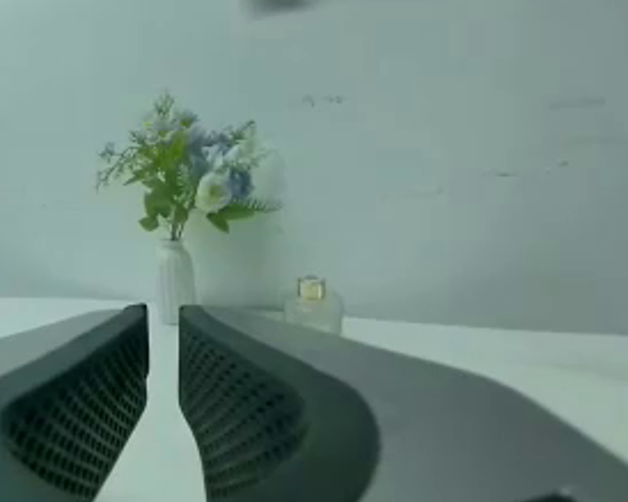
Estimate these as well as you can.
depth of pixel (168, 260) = 49.3 cm
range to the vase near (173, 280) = 50.3 cm
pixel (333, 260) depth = 56.5 cm
